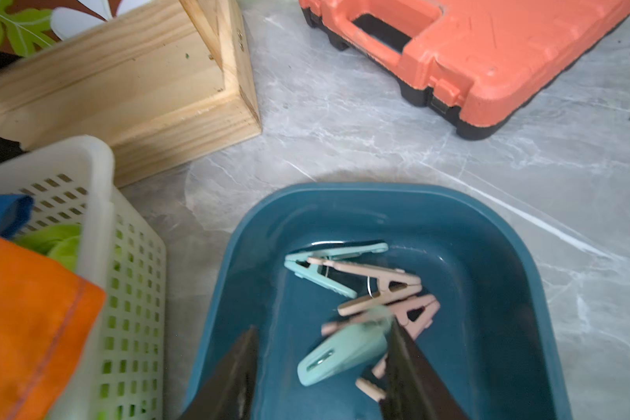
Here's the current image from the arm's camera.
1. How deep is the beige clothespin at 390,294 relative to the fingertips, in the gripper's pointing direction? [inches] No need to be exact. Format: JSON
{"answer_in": 3}
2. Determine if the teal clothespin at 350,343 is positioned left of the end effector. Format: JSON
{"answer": false}
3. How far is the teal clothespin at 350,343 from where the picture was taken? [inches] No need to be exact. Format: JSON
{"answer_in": 6}
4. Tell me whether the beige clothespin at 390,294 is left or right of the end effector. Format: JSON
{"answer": "right"}
